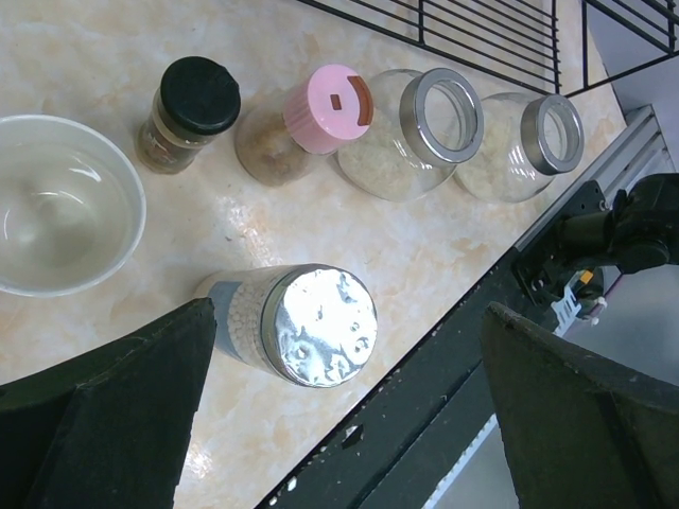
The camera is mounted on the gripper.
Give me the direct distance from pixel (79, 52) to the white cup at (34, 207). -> They're about 10.7 centimetres apart.
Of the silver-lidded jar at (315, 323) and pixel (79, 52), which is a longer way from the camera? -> Pixel (79, 52) sits farther back.
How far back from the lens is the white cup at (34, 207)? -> It's roughly 28.0 centimetres from the lens.
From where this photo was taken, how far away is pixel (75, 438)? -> About 7.6 centimetres.
